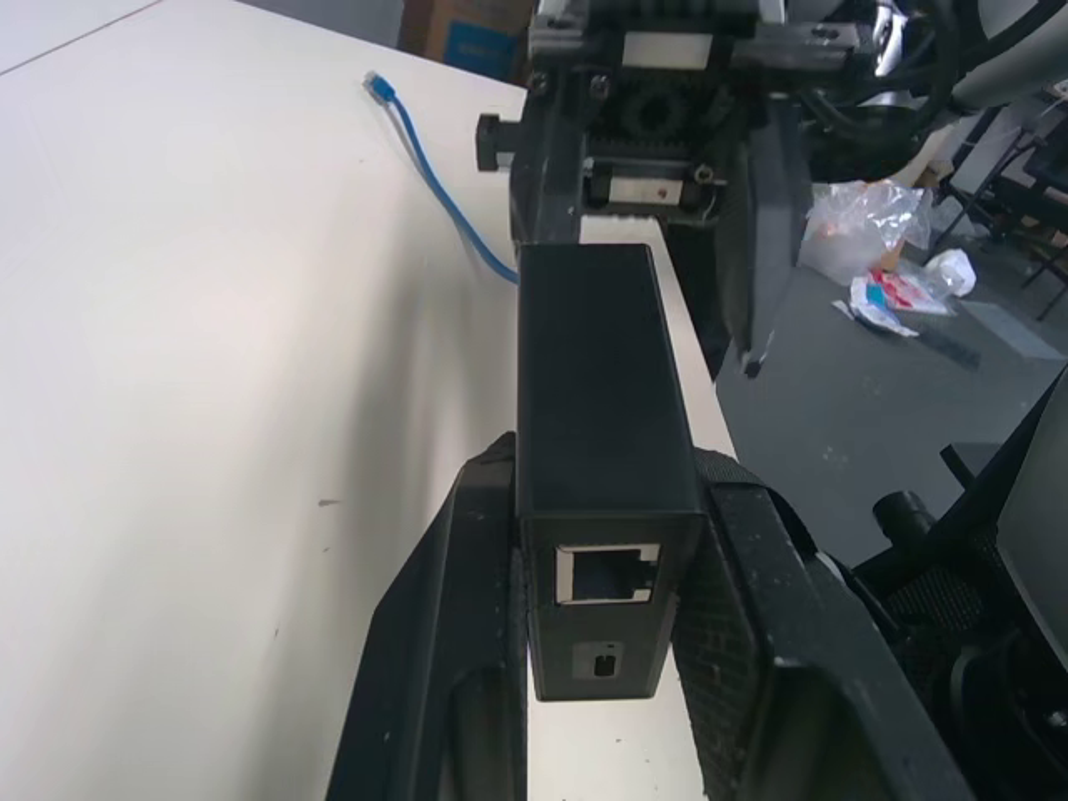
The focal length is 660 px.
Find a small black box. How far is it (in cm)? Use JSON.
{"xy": [609, 513], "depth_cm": 6.7}
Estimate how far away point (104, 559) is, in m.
0.174
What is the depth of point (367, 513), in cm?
21.2
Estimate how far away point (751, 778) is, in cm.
6.4
